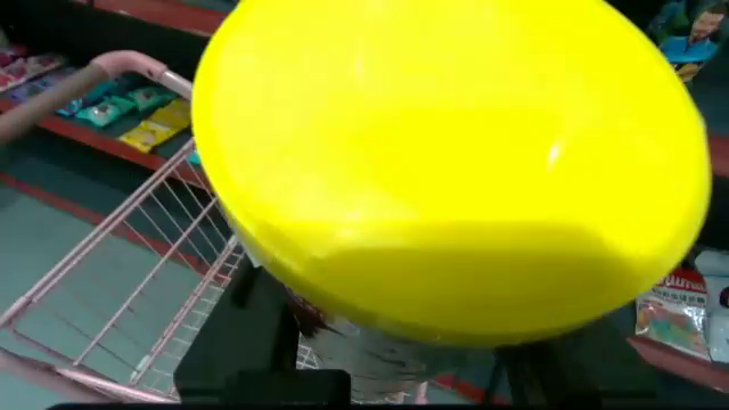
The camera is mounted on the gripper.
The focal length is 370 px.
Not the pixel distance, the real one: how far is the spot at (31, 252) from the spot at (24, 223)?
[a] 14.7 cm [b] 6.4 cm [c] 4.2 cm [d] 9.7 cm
[a]
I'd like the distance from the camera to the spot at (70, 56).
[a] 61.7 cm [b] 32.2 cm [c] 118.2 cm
[c]
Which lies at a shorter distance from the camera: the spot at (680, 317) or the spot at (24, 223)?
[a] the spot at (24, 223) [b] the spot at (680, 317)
[b]
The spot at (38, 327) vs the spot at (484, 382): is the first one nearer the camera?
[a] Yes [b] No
[b]
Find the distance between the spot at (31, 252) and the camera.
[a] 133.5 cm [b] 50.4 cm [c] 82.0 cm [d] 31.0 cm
[a]
